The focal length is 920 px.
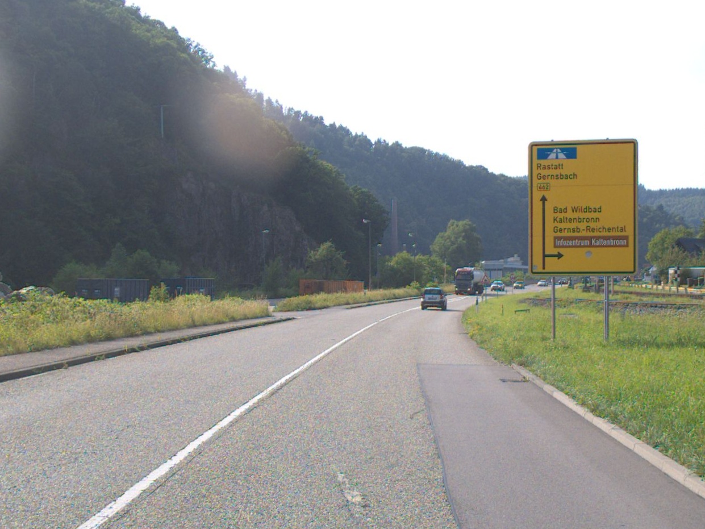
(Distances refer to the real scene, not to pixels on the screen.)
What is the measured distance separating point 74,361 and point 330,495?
12050 mm

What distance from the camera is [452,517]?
20.7 feet

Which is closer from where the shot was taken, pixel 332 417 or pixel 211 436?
pixel 211 436

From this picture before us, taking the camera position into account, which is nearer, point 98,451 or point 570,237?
point 98,451

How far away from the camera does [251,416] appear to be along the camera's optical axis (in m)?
11.3

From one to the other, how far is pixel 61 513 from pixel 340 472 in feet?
8.18

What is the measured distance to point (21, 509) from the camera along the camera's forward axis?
6.44m

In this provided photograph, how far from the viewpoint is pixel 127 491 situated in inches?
279

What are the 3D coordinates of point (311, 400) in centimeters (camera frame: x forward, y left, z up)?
(1302, 58, -184)

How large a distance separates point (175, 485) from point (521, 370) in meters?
12.1

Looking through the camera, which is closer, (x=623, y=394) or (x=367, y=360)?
(x=623, y=394)

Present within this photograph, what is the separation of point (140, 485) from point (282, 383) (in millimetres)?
8093

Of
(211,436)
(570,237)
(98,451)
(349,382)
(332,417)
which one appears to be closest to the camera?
(98,451)

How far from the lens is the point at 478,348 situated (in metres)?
26.1

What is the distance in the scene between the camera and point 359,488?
728 centimetres

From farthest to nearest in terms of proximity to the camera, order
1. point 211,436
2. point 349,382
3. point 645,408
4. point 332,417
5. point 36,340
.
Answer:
point 36,340 → point 349,382 → point 332,417 → point 645,408 → point 211,436

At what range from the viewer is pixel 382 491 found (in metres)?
7.17

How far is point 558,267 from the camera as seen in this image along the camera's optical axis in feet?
70.0

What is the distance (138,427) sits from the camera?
10334 millimetres

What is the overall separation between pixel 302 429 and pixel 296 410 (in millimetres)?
1632

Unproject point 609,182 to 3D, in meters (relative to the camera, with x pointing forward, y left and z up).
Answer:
(21.11, -5.97, 1.82)

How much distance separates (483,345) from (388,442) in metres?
17.7

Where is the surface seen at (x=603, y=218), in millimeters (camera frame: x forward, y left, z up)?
(21135, -5839, 1026)
